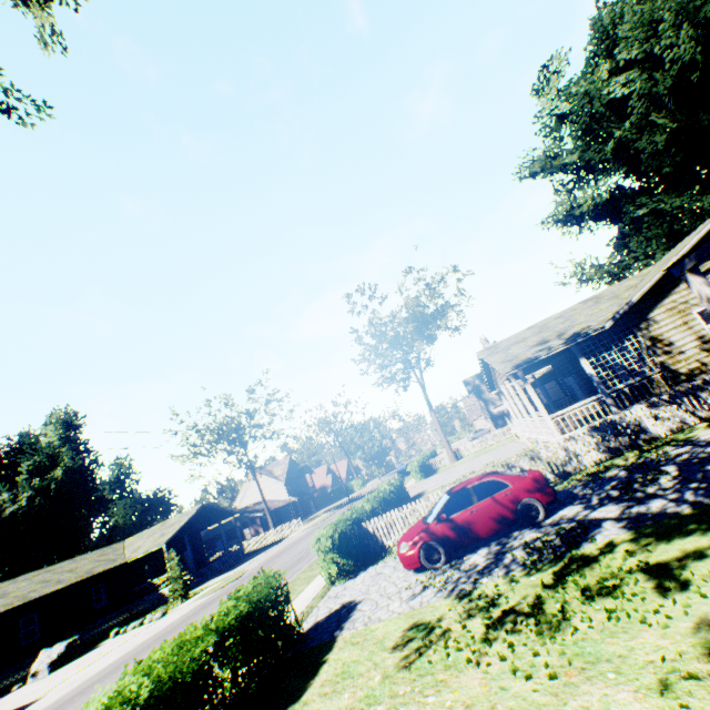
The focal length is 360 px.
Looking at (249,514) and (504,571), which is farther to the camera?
(249,514)

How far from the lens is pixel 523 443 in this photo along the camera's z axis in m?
28.8

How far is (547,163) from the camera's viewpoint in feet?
159

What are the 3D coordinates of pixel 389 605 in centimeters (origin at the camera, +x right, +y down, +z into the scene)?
(88, 627, 889)

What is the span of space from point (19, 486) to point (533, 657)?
56522 mm

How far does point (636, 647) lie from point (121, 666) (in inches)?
771

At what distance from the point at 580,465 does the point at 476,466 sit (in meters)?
15.2

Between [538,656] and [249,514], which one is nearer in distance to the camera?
[538,656]

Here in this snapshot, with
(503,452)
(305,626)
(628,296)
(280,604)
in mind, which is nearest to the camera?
(280,604)

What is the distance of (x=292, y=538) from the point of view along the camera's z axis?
35562 mm

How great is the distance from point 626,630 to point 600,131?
54206mm

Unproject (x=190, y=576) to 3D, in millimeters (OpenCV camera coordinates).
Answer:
(-14727, 19784, 31734)

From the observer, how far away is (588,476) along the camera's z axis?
1208cm

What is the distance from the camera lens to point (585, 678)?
13.9ft

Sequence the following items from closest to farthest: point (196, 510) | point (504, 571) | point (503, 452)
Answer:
point (504, 571)
point (503, 452)
point (196, 510)

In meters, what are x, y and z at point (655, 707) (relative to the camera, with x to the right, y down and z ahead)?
(3.00, 3.52, 3.55)

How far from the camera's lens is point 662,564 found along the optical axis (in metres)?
5.70

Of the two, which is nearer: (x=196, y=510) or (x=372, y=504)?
(x=372, y=504)

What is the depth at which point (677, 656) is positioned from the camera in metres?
3.99

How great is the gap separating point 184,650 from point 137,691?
124 centimetres

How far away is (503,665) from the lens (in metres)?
5.07

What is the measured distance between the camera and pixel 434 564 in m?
9.95

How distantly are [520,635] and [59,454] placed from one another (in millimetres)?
57077
